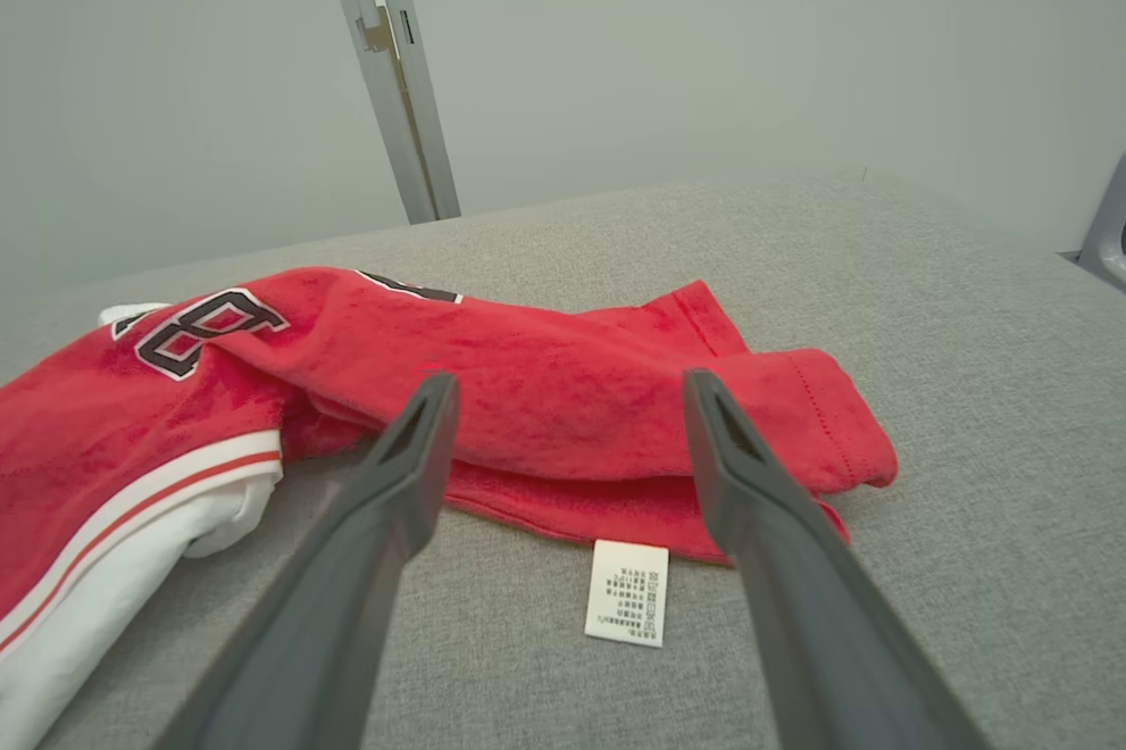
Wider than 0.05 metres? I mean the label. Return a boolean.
false
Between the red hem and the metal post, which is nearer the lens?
the red hem
